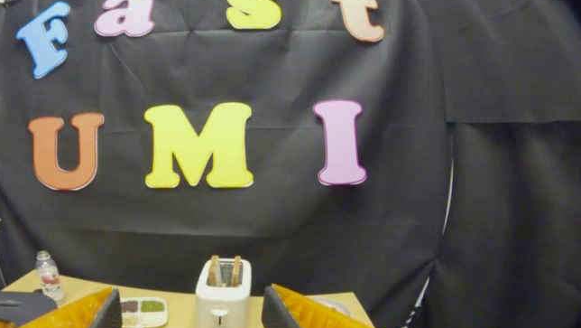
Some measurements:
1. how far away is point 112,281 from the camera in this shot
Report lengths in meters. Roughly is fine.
0.82
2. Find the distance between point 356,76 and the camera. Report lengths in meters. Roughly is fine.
0.99
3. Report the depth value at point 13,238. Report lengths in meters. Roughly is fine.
0.71
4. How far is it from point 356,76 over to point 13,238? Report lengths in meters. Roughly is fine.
1.49
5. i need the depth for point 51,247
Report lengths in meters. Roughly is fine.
0.74
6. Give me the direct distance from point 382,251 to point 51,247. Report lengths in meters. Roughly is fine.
1.21
